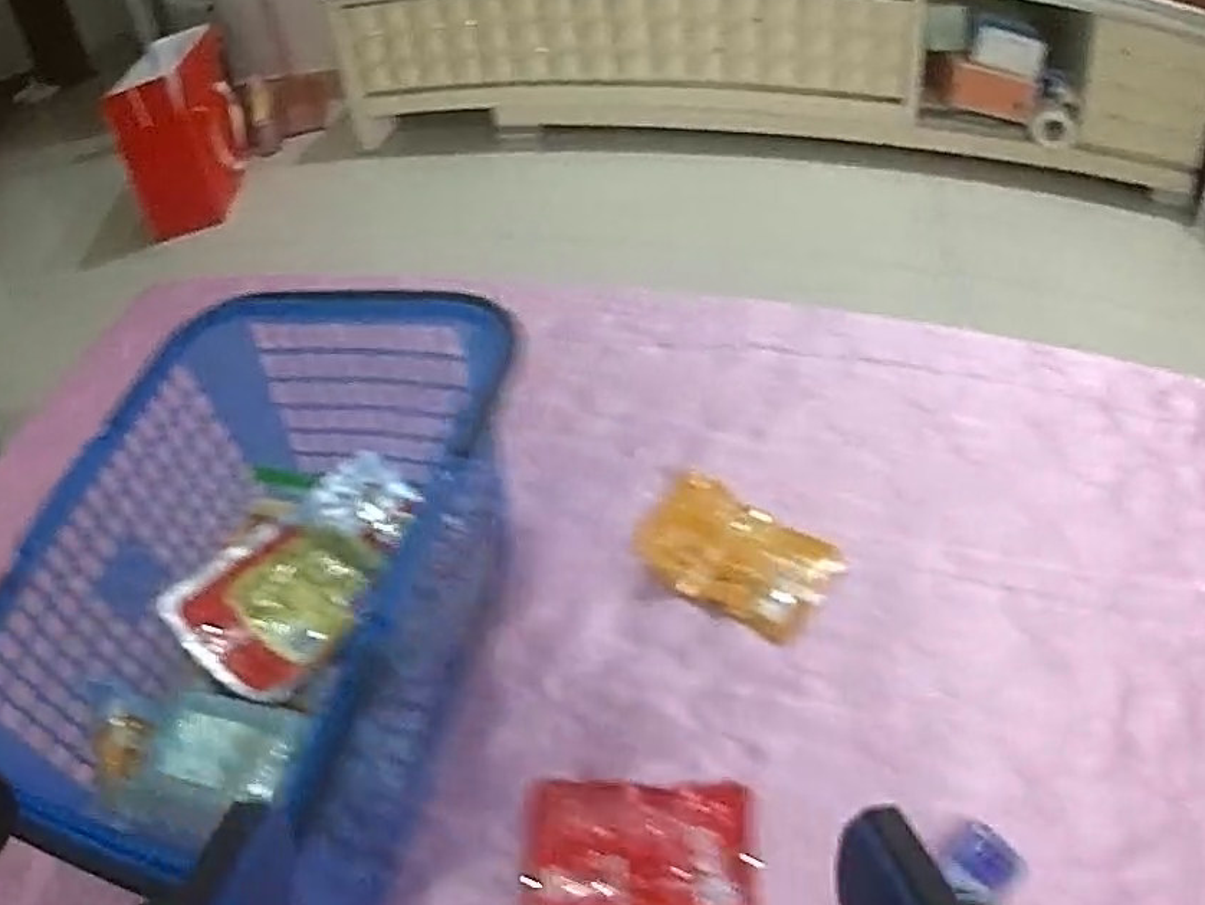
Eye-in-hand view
1. Need the farther of the orange snack pack at <716, 548> and the red packet at <613, 848> from the camera.
The orange snack pack
2. What is the maximum extent of the orange snack pack at <716, 548>?
89 millimeters
